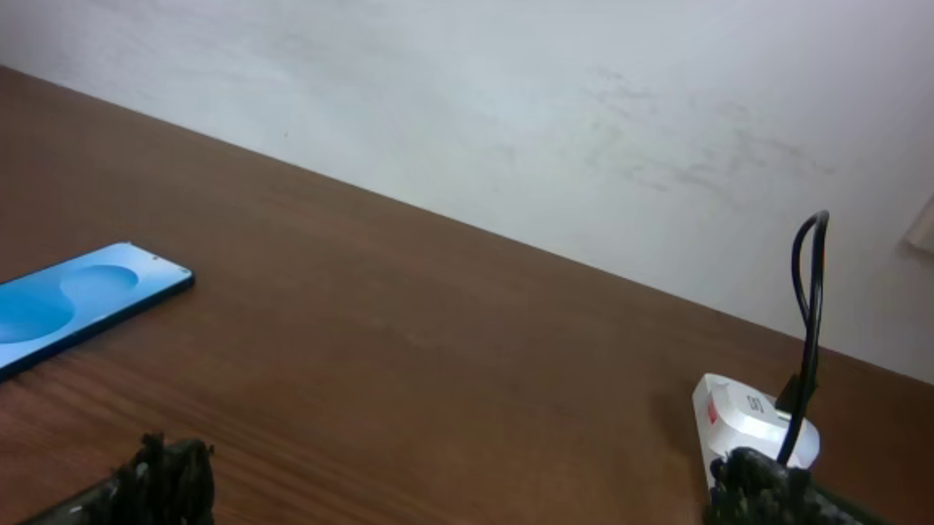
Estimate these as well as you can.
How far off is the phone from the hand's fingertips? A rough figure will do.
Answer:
354 mm.
